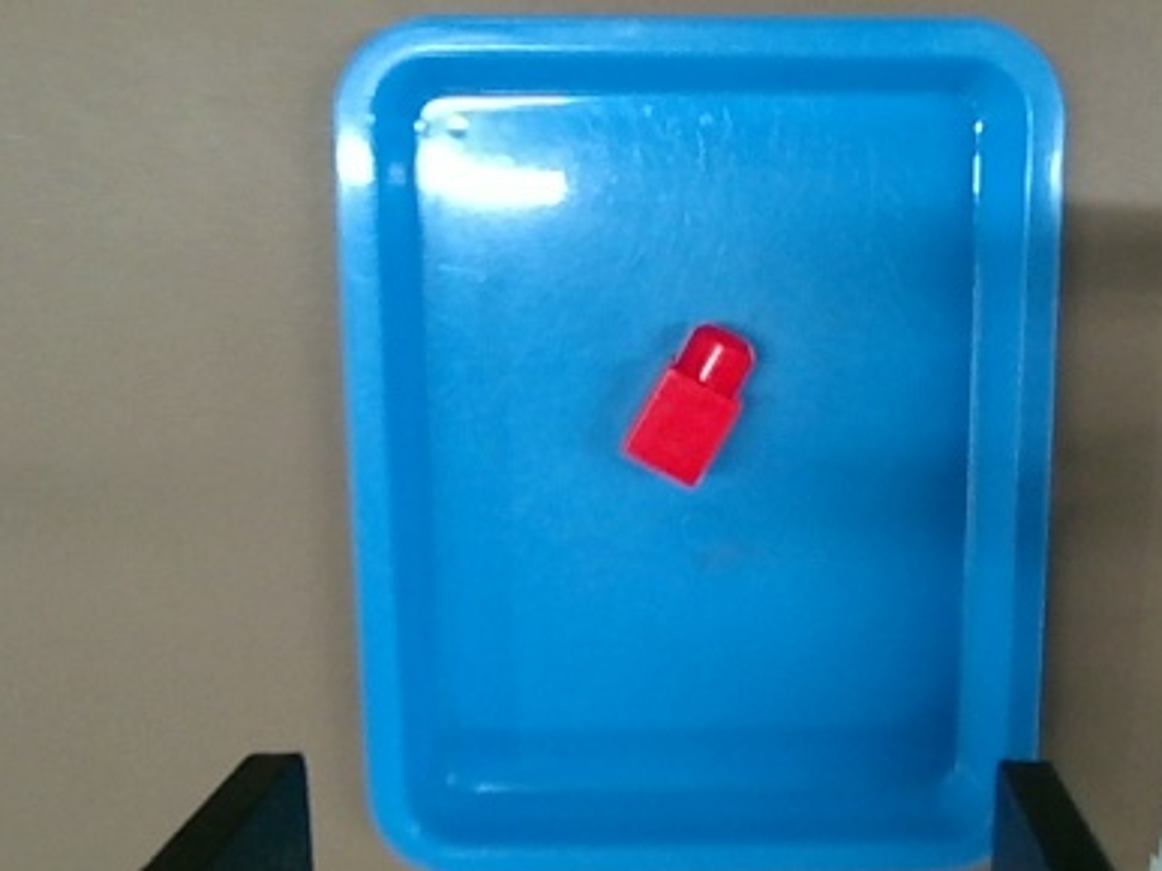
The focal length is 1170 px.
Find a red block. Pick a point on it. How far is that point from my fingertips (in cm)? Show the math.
Where the fingertips would meet: at (651, 828), depth: about 16.4 cm
Red block: at (692, 403), depth: about 43.5 cm
Forward = object depth - fingertip depth = 43.5 - 16.4 = 27.1 cm
Right of the fingertips: about -0.2 cm
Down from the fingertips: about -5.6 cm
Distance = sqrt(forward^2 + right^2 + down^2) = sqrt(27.1^2 + (-0.2)^2 + (-5.6)^2) = 27.7 cm
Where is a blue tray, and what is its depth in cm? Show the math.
Position in the image: (391, 560)
Edge pixels: (349, 449), (1052, 449)
Apparent size = 1052 - 349 = 703 px
Actual size: about 27.0 cm
Depth = focal length * actual size / apparent size = 1170 * 27.0 / 703 = 44.9 cm
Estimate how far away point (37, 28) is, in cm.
43.5
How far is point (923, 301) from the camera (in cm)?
46.2
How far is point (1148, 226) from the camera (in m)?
0.461
